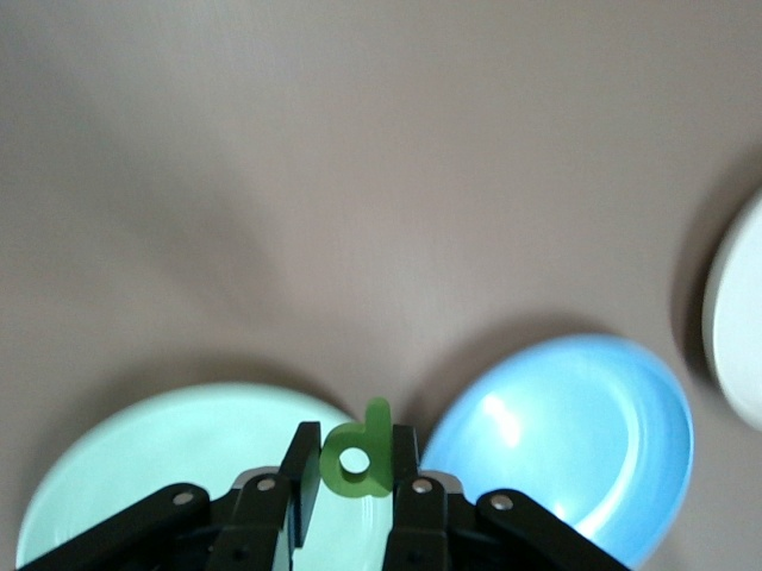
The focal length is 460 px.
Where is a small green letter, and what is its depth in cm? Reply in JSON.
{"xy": [372, 437], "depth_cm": 14.4}
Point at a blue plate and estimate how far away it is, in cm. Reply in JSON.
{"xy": [578, 422], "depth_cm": 30.1}
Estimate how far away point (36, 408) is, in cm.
23.1
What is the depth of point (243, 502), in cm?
11.0
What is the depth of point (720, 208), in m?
0.298
